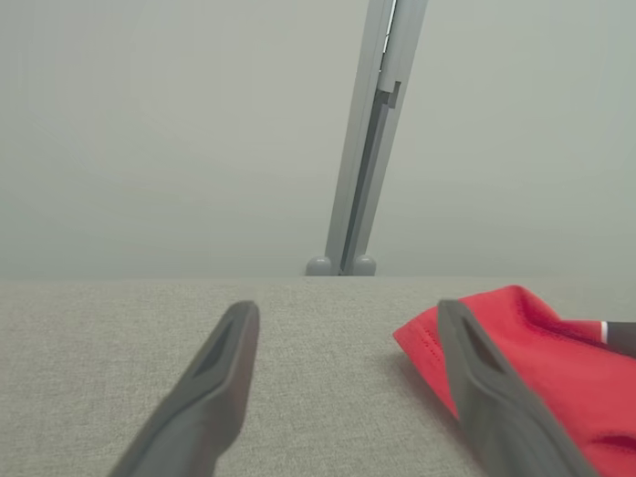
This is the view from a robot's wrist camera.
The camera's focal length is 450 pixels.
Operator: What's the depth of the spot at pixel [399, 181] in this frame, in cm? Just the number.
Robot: 64.3
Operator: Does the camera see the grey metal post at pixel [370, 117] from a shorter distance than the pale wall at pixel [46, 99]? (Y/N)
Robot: N
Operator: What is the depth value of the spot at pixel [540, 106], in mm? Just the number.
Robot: 631
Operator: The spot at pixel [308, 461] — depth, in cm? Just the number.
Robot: 19.5
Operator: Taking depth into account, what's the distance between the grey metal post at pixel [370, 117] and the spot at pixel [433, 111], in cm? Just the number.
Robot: 8.8
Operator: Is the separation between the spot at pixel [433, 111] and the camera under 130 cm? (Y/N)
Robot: Y
